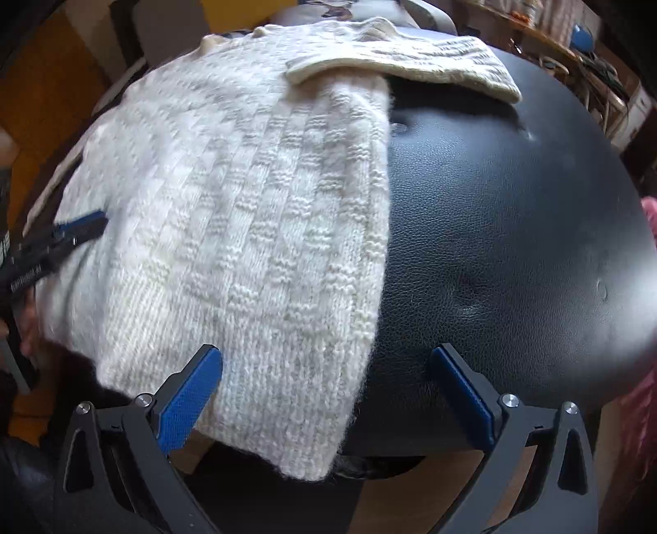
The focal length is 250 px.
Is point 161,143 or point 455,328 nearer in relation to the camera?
point 455,328

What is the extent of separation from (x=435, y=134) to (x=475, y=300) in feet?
0.360

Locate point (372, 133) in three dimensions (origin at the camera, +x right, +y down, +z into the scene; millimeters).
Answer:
(27, -79, 124)

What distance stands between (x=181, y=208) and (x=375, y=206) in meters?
0.114

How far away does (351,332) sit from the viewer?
0.099m

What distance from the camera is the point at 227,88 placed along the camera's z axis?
176mm

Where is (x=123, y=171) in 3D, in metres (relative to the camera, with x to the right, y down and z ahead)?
(-0.170, -0.087, 0.150)

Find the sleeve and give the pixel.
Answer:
(403, 61)

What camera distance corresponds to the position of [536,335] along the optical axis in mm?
92

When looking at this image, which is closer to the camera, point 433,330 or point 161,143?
point 433,330

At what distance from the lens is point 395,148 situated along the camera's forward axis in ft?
0.446

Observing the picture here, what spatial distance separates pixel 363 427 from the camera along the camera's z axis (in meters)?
0.096

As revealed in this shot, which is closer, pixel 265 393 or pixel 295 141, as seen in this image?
pixel 265 393

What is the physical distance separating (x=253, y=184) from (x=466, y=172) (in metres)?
0.125

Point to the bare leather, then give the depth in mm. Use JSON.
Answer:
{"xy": [513, 226], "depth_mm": 111}

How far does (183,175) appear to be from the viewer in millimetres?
143

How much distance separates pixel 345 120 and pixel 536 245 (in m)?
0.135

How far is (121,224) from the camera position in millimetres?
129

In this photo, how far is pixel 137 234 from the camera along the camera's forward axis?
0.415ft
